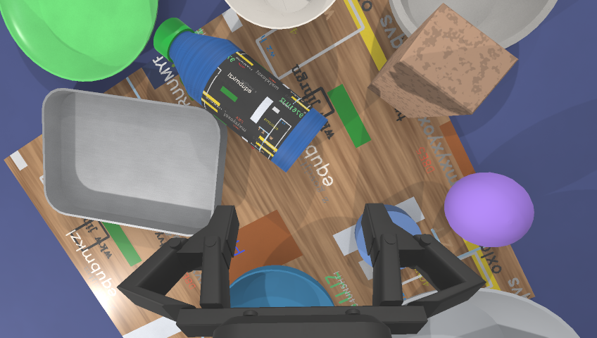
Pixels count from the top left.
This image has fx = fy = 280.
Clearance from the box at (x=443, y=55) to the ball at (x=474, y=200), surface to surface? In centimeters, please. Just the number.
6.0
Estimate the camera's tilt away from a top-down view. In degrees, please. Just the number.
11
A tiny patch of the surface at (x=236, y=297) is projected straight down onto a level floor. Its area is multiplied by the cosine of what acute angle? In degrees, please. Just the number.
42
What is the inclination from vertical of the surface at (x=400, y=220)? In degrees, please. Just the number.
90
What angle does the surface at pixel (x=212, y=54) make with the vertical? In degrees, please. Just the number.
64
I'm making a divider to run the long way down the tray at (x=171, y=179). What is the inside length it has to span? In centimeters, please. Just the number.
15.9
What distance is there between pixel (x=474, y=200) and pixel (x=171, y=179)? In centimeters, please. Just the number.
25.4
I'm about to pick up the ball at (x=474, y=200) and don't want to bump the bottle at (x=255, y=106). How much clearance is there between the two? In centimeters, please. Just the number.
11.1
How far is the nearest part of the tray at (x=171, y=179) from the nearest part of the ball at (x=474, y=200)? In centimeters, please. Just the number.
19.0
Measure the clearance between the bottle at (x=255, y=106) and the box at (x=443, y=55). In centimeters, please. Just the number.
4.2
